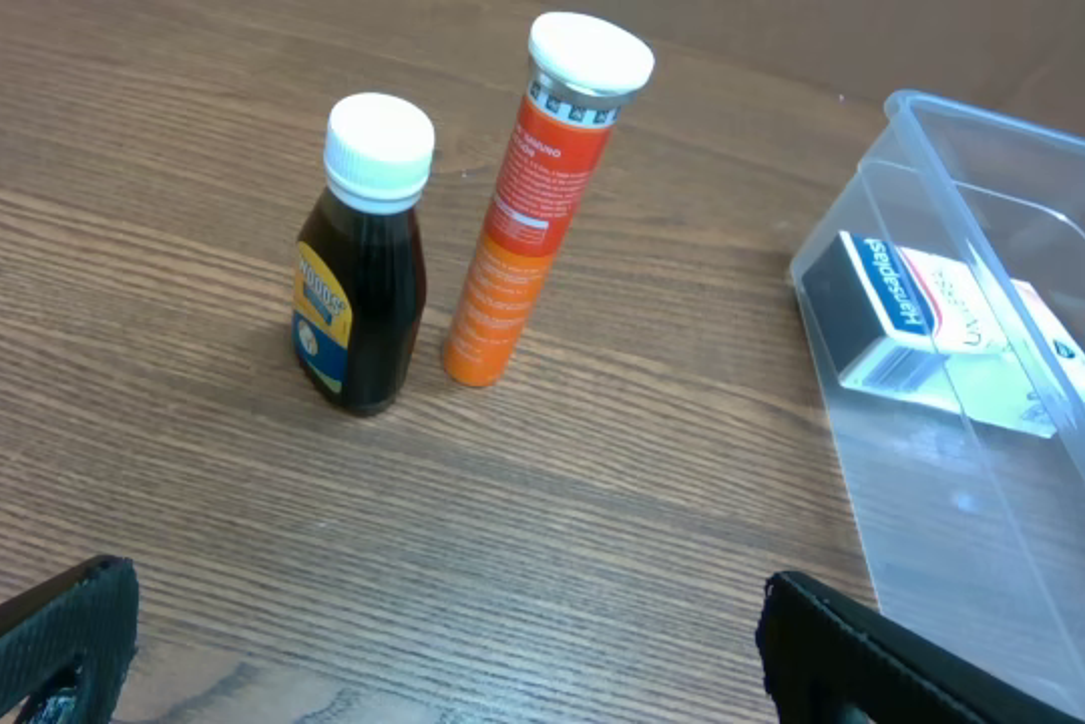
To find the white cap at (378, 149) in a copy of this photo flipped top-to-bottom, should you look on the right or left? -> Left.
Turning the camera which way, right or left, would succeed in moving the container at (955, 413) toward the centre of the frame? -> Right.
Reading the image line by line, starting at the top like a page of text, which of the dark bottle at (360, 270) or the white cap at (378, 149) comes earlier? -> The white cap.
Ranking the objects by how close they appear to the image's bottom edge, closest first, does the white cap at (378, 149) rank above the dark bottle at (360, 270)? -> No.
